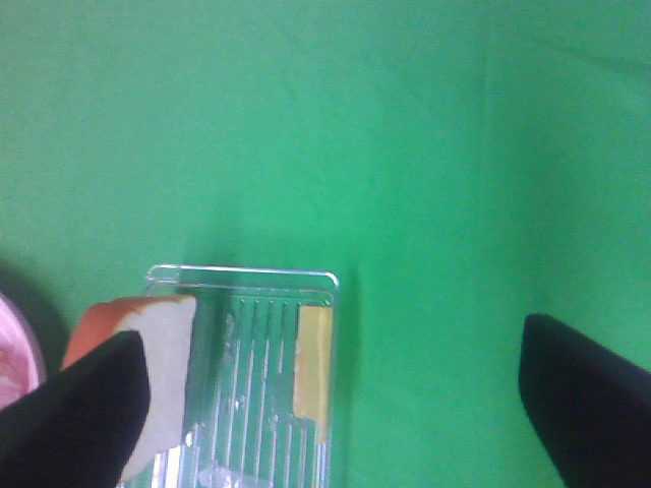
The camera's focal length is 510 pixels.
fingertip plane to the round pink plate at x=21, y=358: 21.7 cm
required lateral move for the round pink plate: left
